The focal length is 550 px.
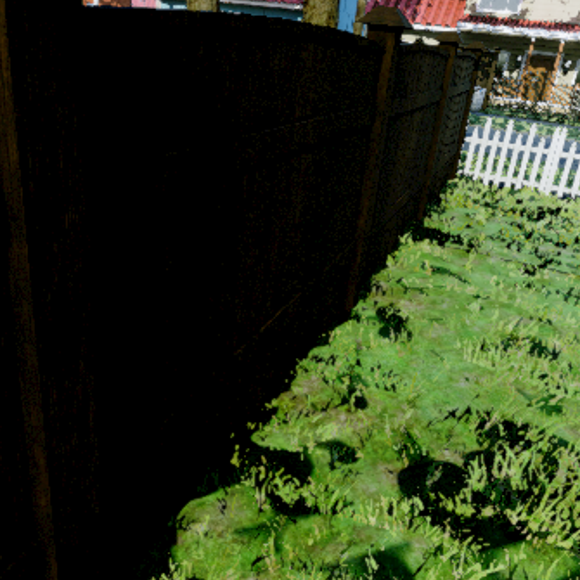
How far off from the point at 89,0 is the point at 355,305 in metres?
49.3

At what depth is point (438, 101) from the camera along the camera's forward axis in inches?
256

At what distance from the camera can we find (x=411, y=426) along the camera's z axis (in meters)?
3.25

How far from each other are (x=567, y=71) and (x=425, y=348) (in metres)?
26.7

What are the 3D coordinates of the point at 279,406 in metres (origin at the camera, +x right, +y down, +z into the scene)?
(-0.06, 0.68, 3.31)

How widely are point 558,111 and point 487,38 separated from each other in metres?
5.16

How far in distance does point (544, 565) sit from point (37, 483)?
2.14 metres

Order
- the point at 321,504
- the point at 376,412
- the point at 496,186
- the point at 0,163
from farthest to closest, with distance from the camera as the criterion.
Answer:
the point at 496,186
the point at 376,412
the point at 321,504
the point at 0,163

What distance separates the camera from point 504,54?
26318 millimetres

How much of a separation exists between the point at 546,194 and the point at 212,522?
351 inches

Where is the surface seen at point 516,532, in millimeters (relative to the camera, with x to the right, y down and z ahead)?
(1058, 1125, 2609)

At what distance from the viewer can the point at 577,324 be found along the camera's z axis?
466 centimetres

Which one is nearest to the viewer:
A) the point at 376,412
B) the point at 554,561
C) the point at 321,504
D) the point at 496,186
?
the point at 554,561

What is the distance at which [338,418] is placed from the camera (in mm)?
3257

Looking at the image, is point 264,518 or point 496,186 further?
point 496,186

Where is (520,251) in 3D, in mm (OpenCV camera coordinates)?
(2654, -452, 6343)

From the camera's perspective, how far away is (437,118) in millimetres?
6613

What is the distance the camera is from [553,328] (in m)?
4.63

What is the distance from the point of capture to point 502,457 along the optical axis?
298 cm

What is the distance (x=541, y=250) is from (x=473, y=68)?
404cm

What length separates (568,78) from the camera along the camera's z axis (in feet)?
84.0

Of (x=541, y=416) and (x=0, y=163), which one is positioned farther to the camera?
(x=541, y=416)
